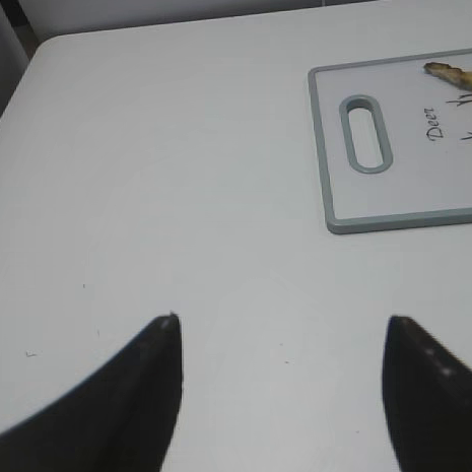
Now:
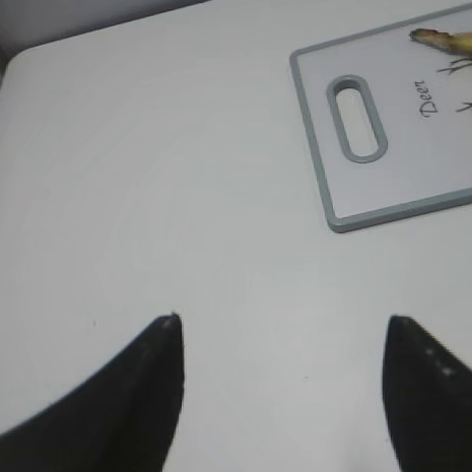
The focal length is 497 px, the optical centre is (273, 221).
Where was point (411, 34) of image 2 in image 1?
[426, 66]
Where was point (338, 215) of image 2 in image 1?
[337, 217]
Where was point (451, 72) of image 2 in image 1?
[459, 104]
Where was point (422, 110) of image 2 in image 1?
[429, 134]
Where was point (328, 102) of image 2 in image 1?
[340, 116]
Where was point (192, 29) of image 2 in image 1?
[219, 38]
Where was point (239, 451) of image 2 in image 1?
[210, 427]
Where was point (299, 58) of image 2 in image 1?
[317, 75]
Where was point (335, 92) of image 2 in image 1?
[347, 109]
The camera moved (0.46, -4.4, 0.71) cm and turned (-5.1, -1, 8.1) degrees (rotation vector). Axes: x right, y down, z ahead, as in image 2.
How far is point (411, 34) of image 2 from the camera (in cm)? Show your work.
In image 1: (426, 66)
Lens distortion: small
Corrected for the turn = (426, 66) rotated by (5.1, 1, -8.1) degrees = (413, -7)
Disparity in y = -7 − 34 = -41 px
Pixels from centre = -7 − 221 = -228 px
Depth = (focal length × move down − pixels from centre × move ahead) ÷ disparity = (497 × (-4.4) − (-228) × 0.71) ÷ (-41) = (-2186.8 − (-161.88)) ÷ (-41) = -2024.92 ÷ (-41) = 49.4 cm
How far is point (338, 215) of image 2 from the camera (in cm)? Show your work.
In image 1: (337, 217)
Lens distortion: small
Corrected for the turn = (337, 217) rotated by (5.1, 1, -8.1) degrees = (342, 163)
Disparity in y = 163 − 215 = -52 px
Pixels from centre = 163 − 221 = -58 px
Depth = (focal length × move down − pixels from centre × move ahead) ÷ disparity = (497 × (-4.4) − (-58) × 0.71) ÷ (-52) = (-2186.8 − (-41.18)) ÷ (-52) = -2145.62 ÷ (-52) = 41.3 cm
